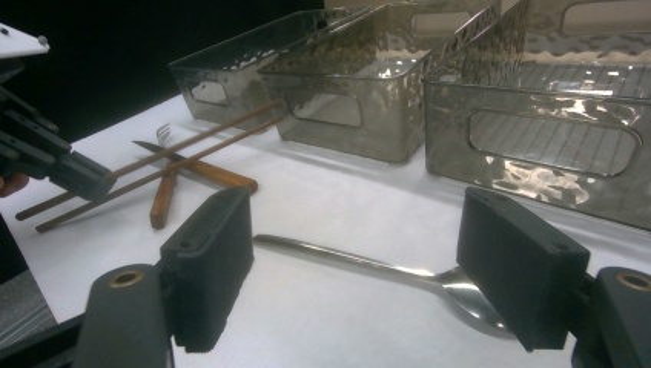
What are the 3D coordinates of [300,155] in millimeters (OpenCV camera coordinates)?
(-24, -28, 330)

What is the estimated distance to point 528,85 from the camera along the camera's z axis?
0.355 metres

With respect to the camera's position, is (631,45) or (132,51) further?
(132,51)

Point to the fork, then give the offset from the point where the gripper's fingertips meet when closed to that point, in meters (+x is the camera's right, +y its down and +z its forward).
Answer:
(165, 137), offset (-0.215, -0.067, 0.317)

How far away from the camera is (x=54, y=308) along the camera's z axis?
0.743 ft

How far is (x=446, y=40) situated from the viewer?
0.944 ft

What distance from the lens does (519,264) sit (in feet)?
0.250

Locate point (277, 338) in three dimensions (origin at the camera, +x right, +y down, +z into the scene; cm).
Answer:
(-2.5, 8.2, 17.7)

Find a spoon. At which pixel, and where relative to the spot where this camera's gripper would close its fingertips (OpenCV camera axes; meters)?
(361, 266), offset (0.014, 0.044, 0.093)

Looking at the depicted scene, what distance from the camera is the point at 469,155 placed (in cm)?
22.8

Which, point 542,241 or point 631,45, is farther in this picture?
point 631,45

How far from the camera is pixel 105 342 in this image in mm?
46

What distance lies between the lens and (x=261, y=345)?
0.575 ft

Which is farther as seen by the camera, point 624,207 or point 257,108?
point 257,108

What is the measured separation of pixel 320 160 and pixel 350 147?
0.033 metres

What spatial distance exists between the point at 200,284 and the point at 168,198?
0.254 m

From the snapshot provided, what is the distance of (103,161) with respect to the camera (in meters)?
0.407

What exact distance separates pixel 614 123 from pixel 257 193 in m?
0.241

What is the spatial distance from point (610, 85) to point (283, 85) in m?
0.315
